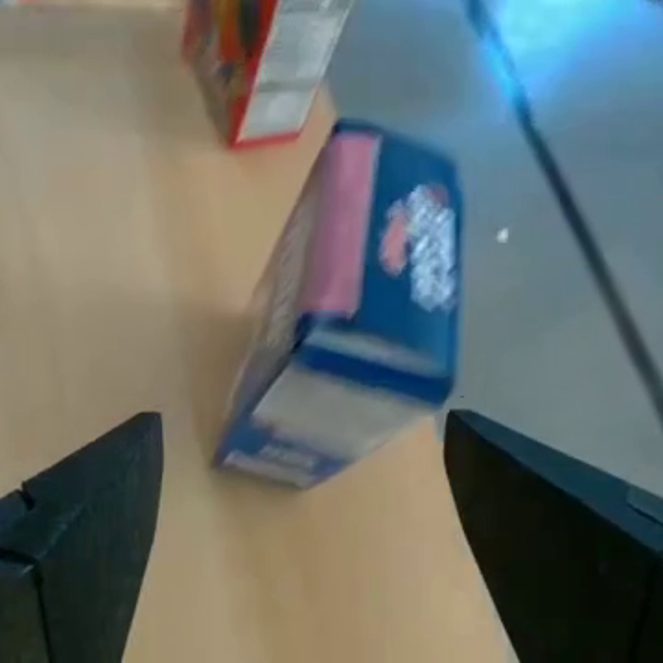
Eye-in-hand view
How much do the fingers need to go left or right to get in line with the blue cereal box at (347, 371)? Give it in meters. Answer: Right: 0.011 meters.
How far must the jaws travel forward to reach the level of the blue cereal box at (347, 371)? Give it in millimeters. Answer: Approximately 30 millimeters.
